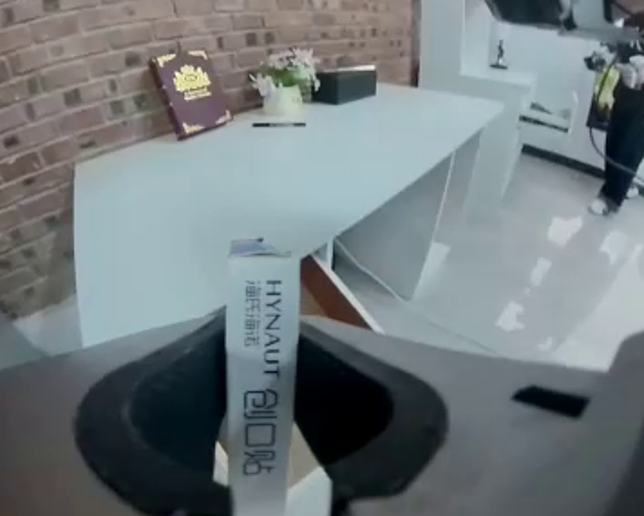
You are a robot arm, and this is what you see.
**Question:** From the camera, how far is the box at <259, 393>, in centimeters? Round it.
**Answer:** About 10 cm.

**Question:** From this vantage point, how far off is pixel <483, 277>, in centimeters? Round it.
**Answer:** About 124 cm.

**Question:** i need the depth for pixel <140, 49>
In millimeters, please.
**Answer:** About 435 mm.

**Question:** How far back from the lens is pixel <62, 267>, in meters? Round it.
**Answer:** About 0.59 m.

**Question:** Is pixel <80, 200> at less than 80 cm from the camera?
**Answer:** Yes.

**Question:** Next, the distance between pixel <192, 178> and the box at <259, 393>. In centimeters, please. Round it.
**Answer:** About 43 cm.

